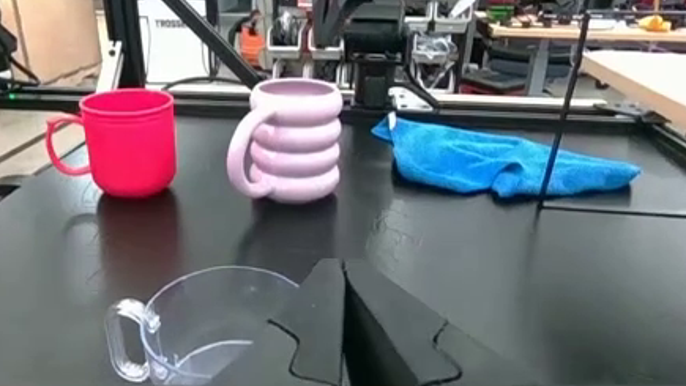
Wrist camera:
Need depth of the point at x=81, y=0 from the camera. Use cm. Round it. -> 364cm
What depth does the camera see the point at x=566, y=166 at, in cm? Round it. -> 55cm
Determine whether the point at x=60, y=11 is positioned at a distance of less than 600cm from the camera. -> Yes
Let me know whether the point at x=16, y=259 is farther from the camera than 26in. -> No
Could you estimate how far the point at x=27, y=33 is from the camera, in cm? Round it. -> 333cm
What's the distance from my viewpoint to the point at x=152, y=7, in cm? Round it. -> 336cm
